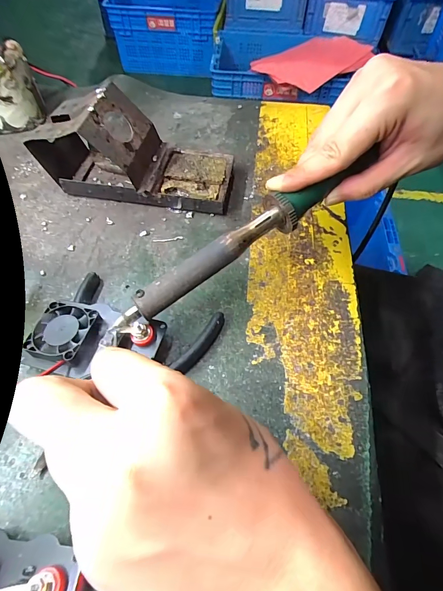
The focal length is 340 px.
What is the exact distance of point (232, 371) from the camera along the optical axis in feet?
0.80

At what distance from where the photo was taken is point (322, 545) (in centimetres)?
12.3

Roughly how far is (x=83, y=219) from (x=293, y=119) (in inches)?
11.13

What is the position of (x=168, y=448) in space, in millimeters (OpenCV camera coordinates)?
(-18, 50, 111)

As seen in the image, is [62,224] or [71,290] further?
[62,224]

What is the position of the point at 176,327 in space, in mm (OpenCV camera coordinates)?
(-35, 25, 262)

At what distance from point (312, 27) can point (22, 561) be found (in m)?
1.92

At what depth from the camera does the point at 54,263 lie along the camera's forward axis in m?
0.29

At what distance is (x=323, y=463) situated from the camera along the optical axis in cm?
21.1

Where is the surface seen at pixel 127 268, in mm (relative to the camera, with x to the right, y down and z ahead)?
(-81, -23, 291)

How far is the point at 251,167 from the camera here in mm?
369

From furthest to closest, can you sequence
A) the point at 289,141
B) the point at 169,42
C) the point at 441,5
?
the point at 169,42
the point at 441,5
the point at 289,141

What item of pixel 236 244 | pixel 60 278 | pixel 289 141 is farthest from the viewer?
pixel 289 141

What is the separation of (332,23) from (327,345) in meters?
1.78

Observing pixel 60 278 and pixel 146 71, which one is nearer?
pixel 60 278

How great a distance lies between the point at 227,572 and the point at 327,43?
180.3 centimetres

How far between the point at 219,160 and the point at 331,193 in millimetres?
142

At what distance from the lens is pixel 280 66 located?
1.28 metres

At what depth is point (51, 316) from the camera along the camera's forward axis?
9.40 inches

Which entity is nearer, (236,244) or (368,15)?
(236,244)

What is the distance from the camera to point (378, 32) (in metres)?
1.47

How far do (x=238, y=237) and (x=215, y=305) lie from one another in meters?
0.06

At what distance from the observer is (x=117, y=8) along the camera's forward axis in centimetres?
164.5
